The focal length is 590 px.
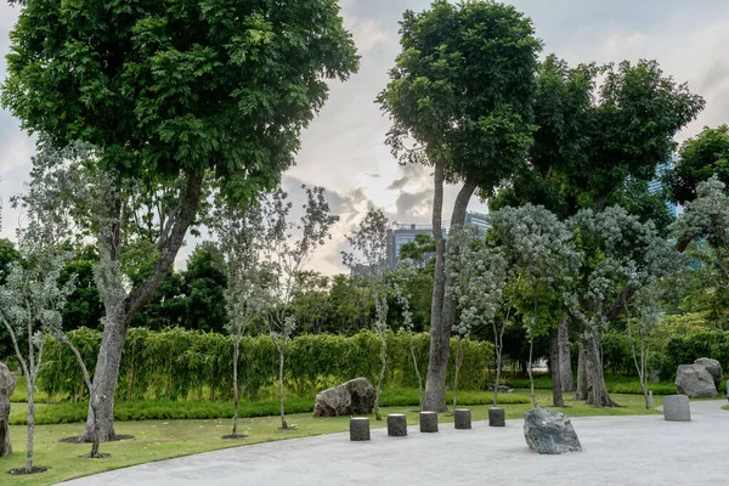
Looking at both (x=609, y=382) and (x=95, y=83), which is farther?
(x=609, y=382)

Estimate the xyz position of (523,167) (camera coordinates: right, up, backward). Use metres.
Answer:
(5.58, 2.67, -20.83)

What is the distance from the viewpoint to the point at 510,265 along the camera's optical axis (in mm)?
20266

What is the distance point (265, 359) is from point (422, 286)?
48.6ft

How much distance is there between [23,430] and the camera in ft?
48.2

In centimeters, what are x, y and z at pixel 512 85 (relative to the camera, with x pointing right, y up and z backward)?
(486, 518, -1950)

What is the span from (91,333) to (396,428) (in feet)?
34.1

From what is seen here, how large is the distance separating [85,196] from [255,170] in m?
4.49

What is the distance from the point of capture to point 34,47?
1416cm

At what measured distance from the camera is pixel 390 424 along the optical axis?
41.9ft

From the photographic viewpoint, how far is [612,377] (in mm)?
30141

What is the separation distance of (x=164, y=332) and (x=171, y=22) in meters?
9.77

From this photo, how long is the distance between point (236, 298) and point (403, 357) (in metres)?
10.5

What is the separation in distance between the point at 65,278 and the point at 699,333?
3048cm

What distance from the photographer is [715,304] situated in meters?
24.7

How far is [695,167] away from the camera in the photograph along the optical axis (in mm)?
23547

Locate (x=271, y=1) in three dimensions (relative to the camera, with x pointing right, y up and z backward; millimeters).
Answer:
(-2122, 5506, -13523)

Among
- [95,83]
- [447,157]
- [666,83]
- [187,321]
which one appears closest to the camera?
[95,83]

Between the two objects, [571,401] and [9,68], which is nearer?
[9,68]

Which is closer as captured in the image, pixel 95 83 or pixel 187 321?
pixel 95 83

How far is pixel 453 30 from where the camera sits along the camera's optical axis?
1950 centimetres

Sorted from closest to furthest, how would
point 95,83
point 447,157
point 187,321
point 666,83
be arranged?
point 95,83, point 447,157, point 666,83, point 187,321

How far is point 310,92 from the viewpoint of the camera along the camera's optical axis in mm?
15078
